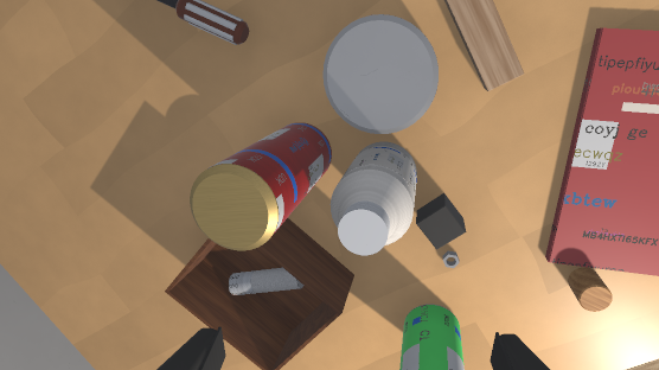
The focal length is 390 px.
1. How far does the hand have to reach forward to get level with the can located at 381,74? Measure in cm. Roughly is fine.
19 centimeters
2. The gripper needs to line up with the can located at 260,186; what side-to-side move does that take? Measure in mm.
Left: 55 millimeters
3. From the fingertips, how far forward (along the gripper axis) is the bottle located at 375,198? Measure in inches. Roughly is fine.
5 inches
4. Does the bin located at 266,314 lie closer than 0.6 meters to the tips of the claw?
Yep
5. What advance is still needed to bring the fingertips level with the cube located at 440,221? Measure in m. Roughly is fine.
0.17 meters
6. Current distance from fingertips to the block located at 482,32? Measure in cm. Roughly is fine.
23 centimeters
